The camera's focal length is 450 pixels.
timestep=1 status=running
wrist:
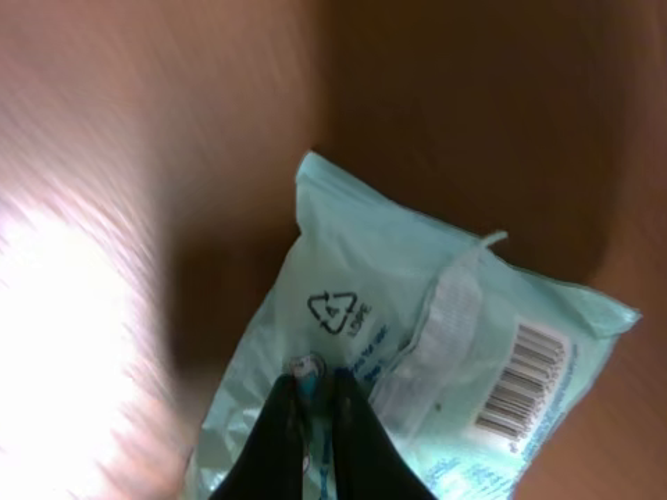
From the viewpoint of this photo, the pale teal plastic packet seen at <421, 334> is 0.102 m away.
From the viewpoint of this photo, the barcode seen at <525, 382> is 0.110 m away.
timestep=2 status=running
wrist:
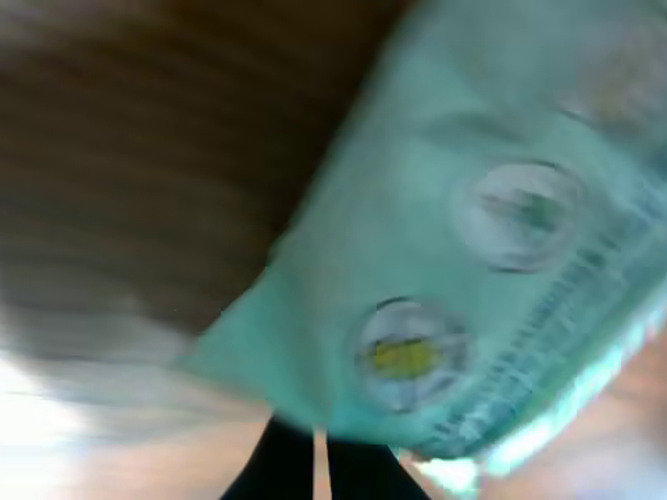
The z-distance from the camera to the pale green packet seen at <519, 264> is 0.074 m.
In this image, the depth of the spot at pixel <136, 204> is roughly 0.065 m.
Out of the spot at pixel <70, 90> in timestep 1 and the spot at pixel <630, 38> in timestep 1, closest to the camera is the spot at pixel <70, 90> in timestep 1.
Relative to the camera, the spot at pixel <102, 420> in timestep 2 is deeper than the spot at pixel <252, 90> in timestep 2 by 0.026 m.
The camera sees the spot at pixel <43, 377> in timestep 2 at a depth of 0.077 m.
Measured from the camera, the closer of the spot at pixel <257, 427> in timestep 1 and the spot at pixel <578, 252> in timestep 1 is the spot at pixel <257, 427> in timestep 1.
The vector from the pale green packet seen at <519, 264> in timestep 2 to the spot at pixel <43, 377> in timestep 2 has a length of 0.084 m.
